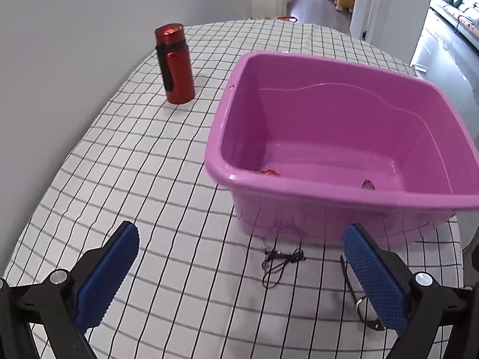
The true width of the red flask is 7 cm.
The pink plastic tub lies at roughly 47 cm from the camera.
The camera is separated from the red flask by 52 cm.
